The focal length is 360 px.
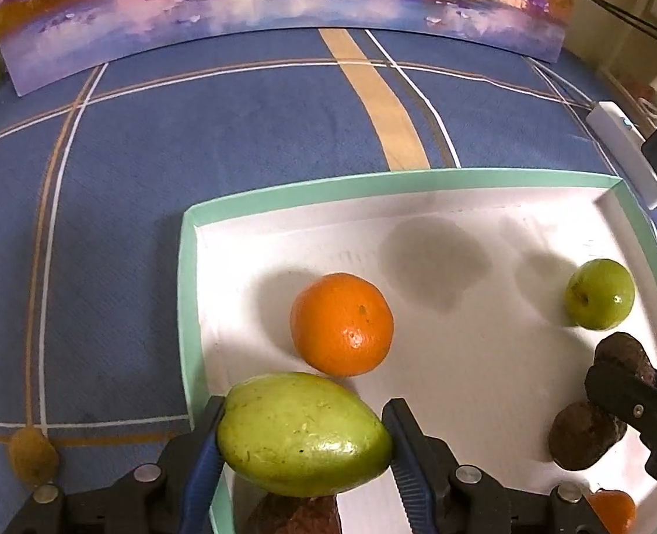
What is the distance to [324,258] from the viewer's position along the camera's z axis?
16.3 centimetres

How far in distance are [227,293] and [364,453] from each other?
3.61 inches

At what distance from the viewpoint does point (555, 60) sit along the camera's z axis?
0.32m

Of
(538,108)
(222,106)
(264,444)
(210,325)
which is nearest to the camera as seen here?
(264,444)

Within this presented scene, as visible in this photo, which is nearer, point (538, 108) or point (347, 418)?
point (347, 418)

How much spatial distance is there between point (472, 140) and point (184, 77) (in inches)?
8.00

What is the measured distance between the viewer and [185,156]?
0.598 ft

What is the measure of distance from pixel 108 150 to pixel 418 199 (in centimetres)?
18.2

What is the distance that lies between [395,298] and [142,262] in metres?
0.12

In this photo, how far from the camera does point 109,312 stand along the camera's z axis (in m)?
0.14

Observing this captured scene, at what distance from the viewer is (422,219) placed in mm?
181

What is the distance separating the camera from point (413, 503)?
7.5 centimetres

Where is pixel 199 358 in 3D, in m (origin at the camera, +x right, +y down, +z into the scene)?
(-0.046, 0.032, 0.118)

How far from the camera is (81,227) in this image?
158 millimetres

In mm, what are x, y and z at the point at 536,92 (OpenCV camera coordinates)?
(203, -175, 277)

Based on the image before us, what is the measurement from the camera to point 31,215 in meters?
0.16

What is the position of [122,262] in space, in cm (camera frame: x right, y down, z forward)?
(-9.9, -0.5, 15.3)

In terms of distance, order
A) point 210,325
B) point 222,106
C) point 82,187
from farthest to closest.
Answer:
1. point 222,106
2. point 82,187
3. point 210,325

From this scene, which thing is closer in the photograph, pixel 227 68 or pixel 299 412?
pixel 299 412

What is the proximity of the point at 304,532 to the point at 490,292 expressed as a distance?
0.451ft

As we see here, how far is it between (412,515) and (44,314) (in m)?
0.18

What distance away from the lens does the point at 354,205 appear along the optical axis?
6.50 inches
